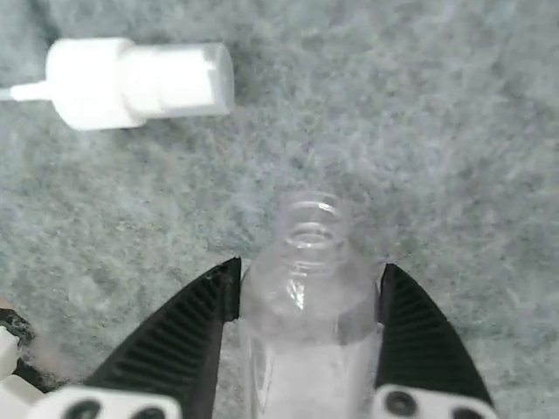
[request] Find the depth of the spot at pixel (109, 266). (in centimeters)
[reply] The distance between the lens and the spot at pixel (109, 266) is 15.3 cm.
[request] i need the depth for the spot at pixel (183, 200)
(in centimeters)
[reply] The spot at pixel (183, 200) lies at roughly 13.5 cm from the camera.
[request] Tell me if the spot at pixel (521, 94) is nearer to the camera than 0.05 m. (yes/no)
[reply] No
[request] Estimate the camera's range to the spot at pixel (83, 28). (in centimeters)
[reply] The spot at pixel (83, 28) has a depth from the camera of 11.3 cm.
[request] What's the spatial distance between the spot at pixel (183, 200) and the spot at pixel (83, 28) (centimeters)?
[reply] From the spot at pixel (183, 200) to the spot at pixel (83, 28) it is 5.8 cm.
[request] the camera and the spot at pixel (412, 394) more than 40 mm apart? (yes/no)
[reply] Yes
